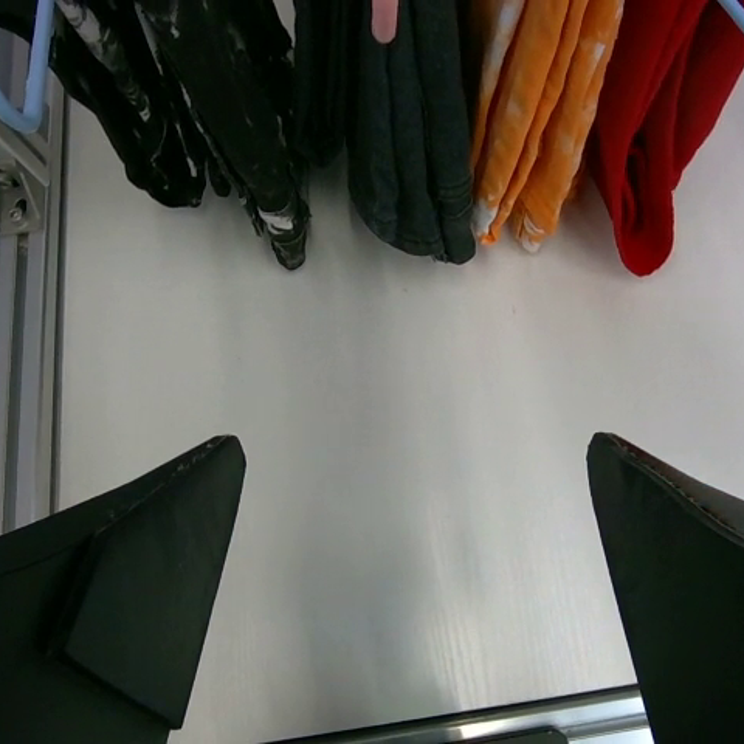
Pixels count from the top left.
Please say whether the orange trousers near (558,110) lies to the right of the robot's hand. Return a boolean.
True
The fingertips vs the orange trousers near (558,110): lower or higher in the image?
Lower
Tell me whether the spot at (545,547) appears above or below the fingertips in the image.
Below
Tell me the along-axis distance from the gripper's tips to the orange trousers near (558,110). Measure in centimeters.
23.5 cm
